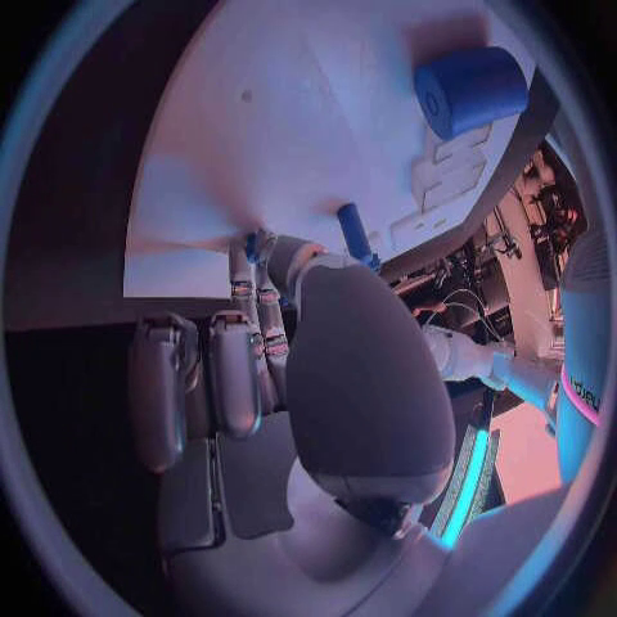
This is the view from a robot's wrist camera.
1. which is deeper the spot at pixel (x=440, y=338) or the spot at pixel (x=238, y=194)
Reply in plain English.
Between the spot at pixel (x=238, y=194) and the spot at pixel (x=440, y=338), the one that lies farther from the camera is the spot at pixel (x=440, y=338).
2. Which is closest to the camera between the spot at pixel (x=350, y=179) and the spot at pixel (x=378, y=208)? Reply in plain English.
Between the spot at pixel (x=350, y=179) and the spot at pixel (x=378, y=208), the lens is nearest to the spot at pixel (x=350, y=179).
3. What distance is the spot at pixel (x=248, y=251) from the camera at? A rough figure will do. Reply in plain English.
From the lens, the spot at pixel (x=248, y=251) is about 121 mm away.
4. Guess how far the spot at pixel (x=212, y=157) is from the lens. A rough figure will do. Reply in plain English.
From the viewpoint of this photo, the spot at pixel (x=212, y=157) is 68 mm away.
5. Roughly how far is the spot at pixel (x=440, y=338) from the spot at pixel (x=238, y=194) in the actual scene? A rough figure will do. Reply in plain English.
As the crow flies, the spot at pixel (x=440, y=338) to the spot at pixel (x=238, y=194) is 454 mm.
